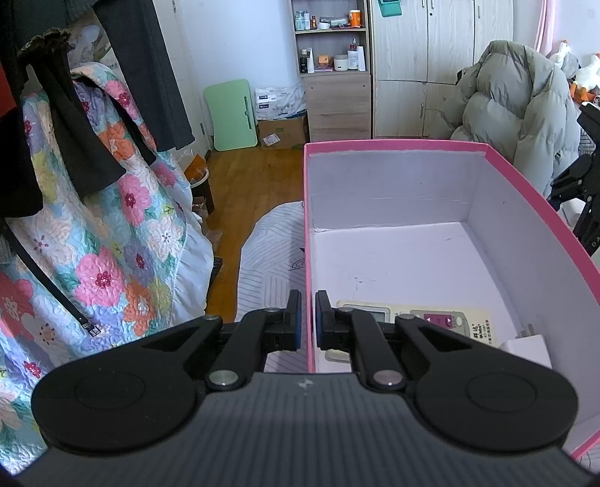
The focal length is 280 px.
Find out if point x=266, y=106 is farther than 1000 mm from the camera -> Yes.
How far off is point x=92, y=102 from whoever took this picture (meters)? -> About 0.582 m.
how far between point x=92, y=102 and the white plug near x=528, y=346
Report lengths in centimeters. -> About 101.8 cm.
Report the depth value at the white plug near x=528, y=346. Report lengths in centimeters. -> About 15.5 cm.
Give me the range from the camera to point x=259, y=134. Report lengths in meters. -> About 2.087 m.
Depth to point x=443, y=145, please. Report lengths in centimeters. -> About 25.0 cm.
